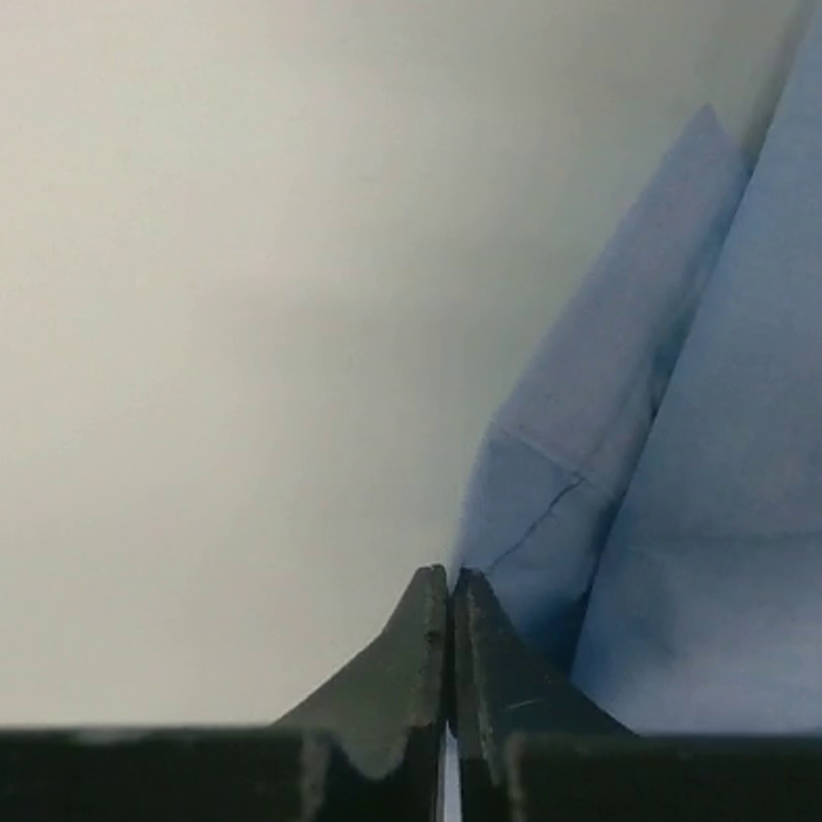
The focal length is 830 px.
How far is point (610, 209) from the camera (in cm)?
15.0
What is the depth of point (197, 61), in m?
0.14
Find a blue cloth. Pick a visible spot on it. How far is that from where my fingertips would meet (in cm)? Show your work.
Where the fingertips would meet: pixel (451, 569), depth ~ 14.9 cm
Blue cloth: pixel (562, 447), depth ~ 16.1 cm
Ahead = object depth - fingertip depth = 16.1 - 14.9 = 1.2 cm
Right of the fingertips ~ 2.1 cm
Down from the fingertips ~ -2.2 cm
Distance = sqrt(ahead**2 + right**2 + down**2) = sqrt(1.2**2 + 2.1**2 + (-2.2)**2) = 3.3 cm
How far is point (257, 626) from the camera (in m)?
0.19
